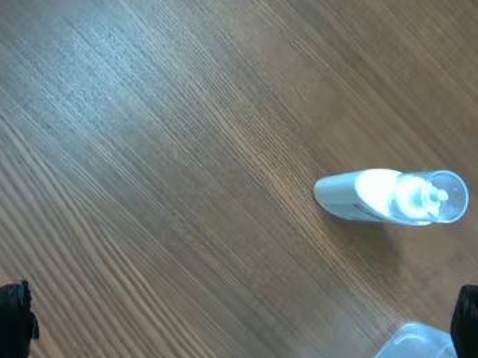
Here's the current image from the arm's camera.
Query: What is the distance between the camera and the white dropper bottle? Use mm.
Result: ~281 millimeters.
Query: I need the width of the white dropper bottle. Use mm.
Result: ~33 millimeters.
